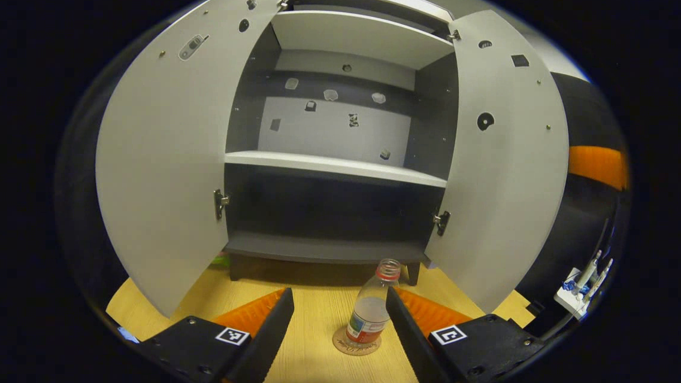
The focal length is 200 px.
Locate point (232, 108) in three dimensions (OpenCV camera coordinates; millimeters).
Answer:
(-216, -193, 307)

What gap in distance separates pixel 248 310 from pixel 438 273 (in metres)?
0.57

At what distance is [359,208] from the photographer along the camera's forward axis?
1.991ft

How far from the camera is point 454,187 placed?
340 millimetres

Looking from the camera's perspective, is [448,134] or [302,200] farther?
[302,200]

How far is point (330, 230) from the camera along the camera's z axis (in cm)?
45.1

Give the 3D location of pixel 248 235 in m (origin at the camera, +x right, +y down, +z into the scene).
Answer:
(-0.201, 0.107, 0.372)

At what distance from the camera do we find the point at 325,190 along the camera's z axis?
58.1cm

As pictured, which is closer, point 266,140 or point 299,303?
point 299,303

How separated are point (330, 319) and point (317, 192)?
0.40 meters

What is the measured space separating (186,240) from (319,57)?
67.7cm

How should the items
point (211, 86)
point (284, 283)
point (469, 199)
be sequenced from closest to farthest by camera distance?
point (211, 86), point (469, 199), point (284, 283)

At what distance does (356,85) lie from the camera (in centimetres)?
54.0

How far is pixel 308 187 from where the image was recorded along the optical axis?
57.1cm

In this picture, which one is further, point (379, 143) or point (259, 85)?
point (379, 143)

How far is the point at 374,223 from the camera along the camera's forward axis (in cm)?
51.7

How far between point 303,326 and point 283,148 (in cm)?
53.9

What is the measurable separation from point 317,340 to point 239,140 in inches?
20.05

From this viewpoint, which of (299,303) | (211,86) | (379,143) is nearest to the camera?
(211,86)

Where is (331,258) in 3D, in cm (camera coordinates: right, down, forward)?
(-1.8, 14.6, 34.9)

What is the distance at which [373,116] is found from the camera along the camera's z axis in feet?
1.89

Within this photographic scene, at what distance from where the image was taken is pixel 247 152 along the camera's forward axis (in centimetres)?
39.8

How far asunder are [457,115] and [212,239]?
0.57 metres
